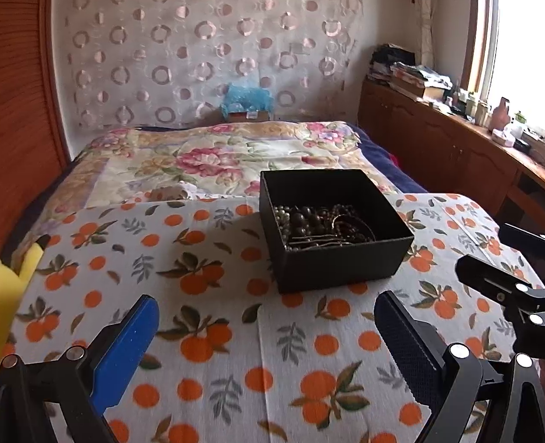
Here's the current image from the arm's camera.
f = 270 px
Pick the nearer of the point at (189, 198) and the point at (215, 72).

The point at (189, 198)

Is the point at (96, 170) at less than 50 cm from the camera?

Nope

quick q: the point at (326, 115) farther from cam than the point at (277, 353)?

Yep

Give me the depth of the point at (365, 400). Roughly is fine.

16 cm

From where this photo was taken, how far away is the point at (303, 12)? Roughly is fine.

154 cm

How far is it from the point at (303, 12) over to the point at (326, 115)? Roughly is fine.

89 cm

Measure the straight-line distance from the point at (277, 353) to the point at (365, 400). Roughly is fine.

8 cm

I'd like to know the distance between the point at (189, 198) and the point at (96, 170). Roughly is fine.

56 cm

